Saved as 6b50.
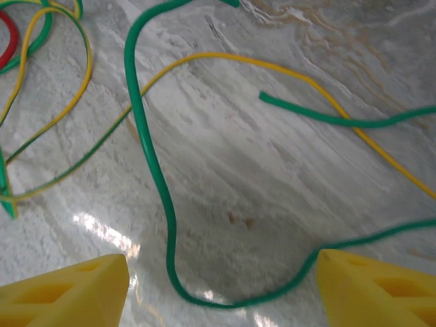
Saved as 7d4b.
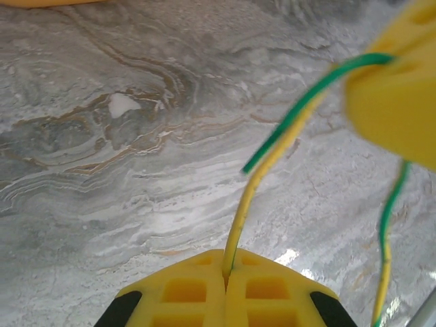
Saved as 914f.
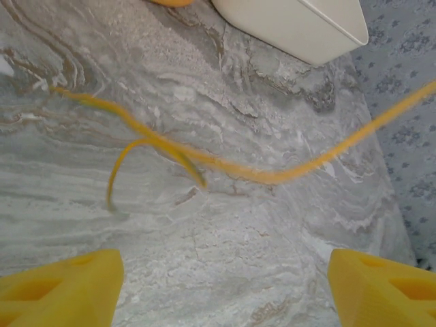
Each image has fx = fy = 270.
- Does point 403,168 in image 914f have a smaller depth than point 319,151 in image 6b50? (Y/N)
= N
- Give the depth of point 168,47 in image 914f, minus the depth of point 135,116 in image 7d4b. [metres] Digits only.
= 0.041
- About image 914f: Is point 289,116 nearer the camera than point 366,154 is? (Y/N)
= Y
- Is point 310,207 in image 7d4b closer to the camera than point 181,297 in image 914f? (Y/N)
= N
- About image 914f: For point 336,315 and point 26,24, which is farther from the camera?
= point 336,315
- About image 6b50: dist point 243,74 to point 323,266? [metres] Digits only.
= 0.081
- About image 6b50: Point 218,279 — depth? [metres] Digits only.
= 0.114
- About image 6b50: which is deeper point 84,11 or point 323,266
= point 84,11
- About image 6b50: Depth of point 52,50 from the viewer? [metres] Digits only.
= 0.122
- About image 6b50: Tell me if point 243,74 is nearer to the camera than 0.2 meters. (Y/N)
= Y
